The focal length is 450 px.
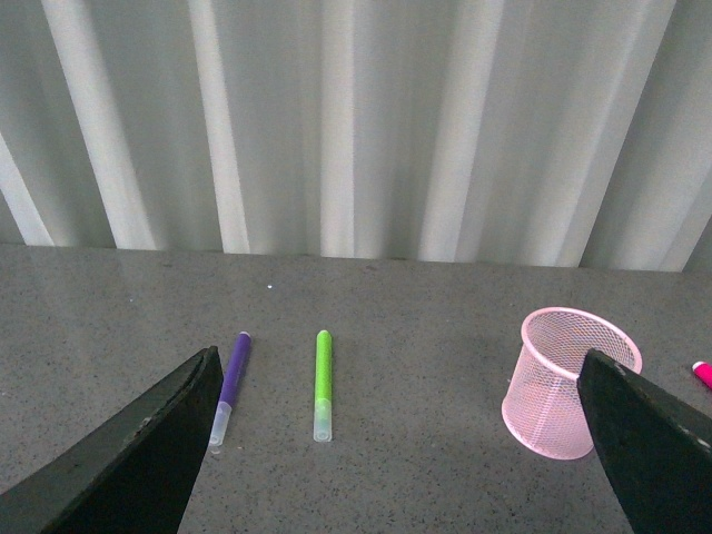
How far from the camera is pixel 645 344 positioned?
0.520 metres

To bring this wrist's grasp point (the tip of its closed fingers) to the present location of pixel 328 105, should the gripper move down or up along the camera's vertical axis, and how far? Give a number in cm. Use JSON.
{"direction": "up", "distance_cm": 22.8}

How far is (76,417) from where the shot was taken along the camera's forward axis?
39.3cm

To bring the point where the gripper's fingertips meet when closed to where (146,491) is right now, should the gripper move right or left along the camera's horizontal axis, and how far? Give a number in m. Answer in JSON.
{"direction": "left", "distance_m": 0.043}

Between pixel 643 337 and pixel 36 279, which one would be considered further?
pixel 36 279

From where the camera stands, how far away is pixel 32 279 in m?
0.572

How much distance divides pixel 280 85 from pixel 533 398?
0.460 meters

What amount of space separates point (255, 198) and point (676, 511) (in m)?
0.588

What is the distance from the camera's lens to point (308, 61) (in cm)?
54.2

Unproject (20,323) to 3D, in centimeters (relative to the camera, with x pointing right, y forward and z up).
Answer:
(-38.1, 50.0, -5.7)

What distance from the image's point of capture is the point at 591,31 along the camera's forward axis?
0.507 m

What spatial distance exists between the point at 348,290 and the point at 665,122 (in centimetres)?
46.7

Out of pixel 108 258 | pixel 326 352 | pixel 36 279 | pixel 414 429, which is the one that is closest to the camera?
pixel 414 429

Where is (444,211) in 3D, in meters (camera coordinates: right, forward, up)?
(0.122, 0.615, 0.085)

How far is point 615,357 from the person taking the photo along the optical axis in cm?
36.4

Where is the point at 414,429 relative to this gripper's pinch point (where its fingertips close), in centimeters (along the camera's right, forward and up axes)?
(4.4, 29.6, -11.9)

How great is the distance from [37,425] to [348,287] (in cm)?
35.9

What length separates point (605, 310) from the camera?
574mm

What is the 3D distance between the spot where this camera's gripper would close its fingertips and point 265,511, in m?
0.286

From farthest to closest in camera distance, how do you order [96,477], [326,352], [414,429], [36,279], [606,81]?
[36,279], [606,81], [326,352], [414,429], [96,477]

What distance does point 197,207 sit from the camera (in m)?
0.661

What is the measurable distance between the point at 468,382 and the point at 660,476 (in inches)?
15.31

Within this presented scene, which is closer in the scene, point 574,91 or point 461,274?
point 574,91

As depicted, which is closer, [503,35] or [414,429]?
[414,429]

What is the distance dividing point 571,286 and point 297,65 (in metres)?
0.472

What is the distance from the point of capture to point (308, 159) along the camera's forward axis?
2.009ft

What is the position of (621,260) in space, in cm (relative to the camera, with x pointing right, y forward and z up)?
(41.1, 68.3, 1.9)
